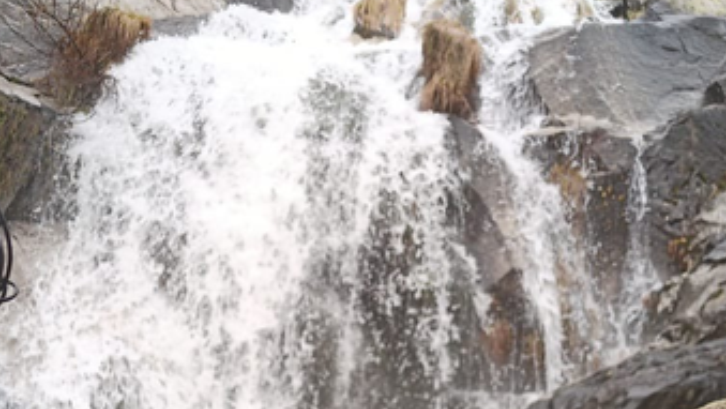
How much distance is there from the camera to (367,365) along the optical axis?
8300 millimetres

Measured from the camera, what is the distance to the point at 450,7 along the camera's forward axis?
13.3 metres

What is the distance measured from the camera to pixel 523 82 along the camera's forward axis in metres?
11.1

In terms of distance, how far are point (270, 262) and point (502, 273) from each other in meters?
2.03

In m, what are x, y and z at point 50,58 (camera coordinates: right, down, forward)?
(-3.14, -1.46, 10.04)

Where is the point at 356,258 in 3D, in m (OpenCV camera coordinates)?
(-0.06, 0.48, 8.85)

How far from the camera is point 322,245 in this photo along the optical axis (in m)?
8.90

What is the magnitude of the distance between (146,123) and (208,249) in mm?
1741

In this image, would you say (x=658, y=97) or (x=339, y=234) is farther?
(x=658, y=97)

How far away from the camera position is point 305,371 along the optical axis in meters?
8.15

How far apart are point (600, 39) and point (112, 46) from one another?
5335mm

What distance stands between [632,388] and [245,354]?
3653mm

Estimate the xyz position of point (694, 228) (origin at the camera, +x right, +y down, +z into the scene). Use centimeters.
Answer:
(300, 22, 929)

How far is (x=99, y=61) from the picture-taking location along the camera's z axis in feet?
32.7

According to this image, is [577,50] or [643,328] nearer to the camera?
[643,328]

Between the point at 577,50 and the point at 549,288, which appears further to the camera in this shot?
the point at 577,50

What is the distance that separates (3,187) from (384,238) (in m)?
3.38

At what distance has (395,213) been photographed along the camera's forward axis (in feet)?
30.1

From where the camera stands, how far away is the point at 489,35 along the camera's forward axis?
12.4 meters

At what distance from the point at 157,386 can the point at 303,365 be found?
121cm

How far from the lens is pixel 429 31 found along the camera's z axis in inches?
435
